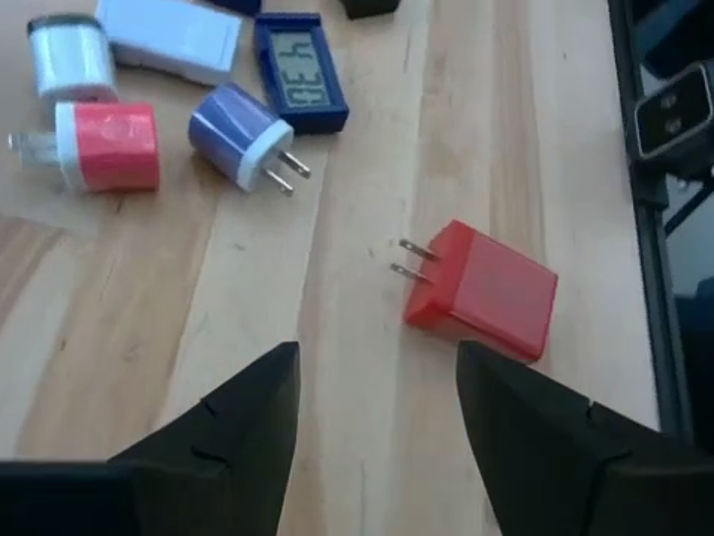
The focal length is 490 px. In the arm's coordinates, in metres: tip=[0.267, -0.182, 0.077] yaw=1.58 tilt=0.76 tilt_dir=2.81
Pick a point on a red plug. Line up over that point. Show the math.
Red plug: pixel (485, 291)
Where the gripper would land: (295, 400)
Gap right in the picture ≈ 0.073 m
Gap up in the picture ≈ 0.043 m
Picture right, in the arm's axes = (cos(yaw), sin(yaw)) = (cos(1.58), sin(1.58)) = (-0.009, 1.000)
Picture up, in the arm's axes = (-sin(yaw), cos(yaw)) = (-1.000, -0.009)
Move = gap right · picture right + gap up · picture up = 0.073 · (-0.009, 1.000) + 0.043 · (-1.000, -0.009) = (-0.044, 0.073) m
New position = tip + move = (0.267, -0.182) + (-0.044, 0.073) = (0.223, -0.109) m
Length of the move = √((-0.044)² + 0.073²) = 0.085 m
Lined up before the move (within 0.02 m)? 0.085 ≥ 0.02, so no
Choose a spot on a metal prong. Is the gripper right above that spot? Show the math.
Metal prong: pixel (289, 159)
Where the gripper would land: (295, 400)
Gap right in the picture ≈ -0.009 m
Gap up in the picture ≈ 0.099 m
Picture right, in the arm's axes = (cos(yaw), sin(yaw)) = (cos(1.58), sin(1.58)) = (-0.009, 1.000)
Picture up, in the arm's axes = (-sin(yaw), cos(yaw)) = (-1.000, -0.009)
Move = gap right · picture right + gap up · picture up = -0.009 · (-0.009, 1.000) + 0.099 · (-1.000, -0.009) = (-0.099, -0.010) m
New position = tip + move = (0.267, -0.182) + (-0.099, -0.010) = (0.168, -0.192) m
Length of the move = √((-0.099)² + (-0.010)²) = 0.100 m
Lined up (within 0.02 m)? 0.100 ≥ 0.02, so no
